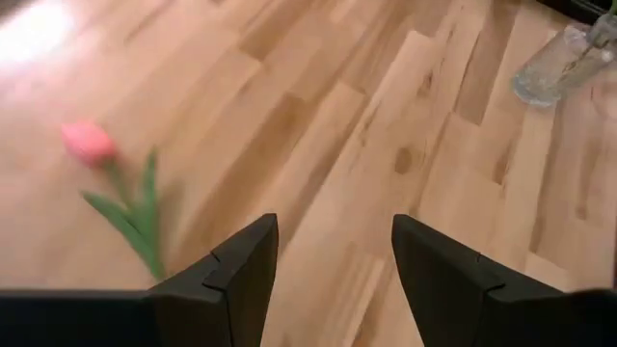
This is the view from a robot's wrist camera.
**Question:** How far is the vase from the end of the gripper fingers, in centimeters?
**Answer:** 40.2 cm

